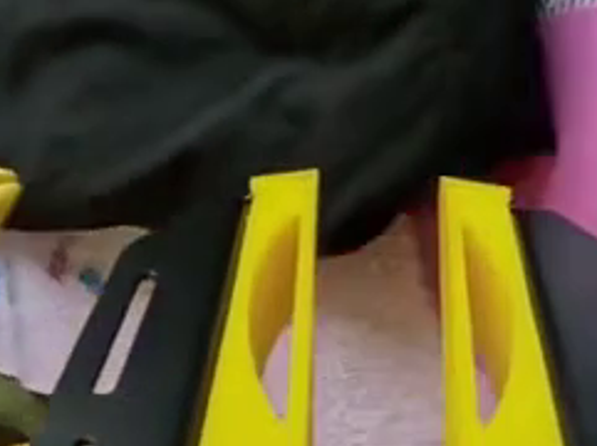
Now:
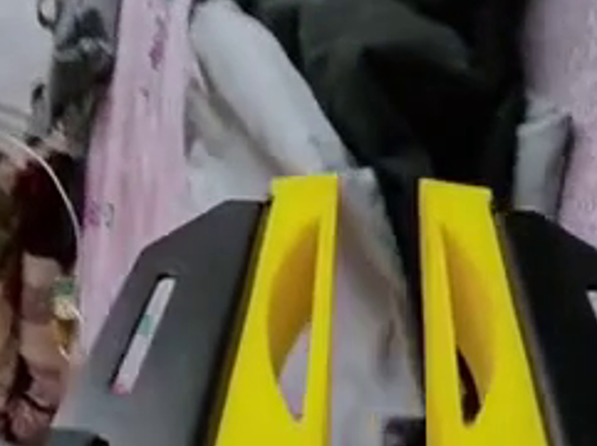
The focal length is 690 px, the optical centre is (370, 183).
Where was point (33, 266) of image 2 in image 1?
out of view
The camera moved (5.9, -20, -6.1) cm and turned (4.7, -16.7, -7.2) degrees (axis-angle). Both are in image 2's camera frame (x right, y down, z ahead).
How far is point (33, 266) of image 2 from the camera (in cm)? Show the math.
Same point in image 1: out of view, so can't triangulate
Estimated depth ≈ 108.3 cm
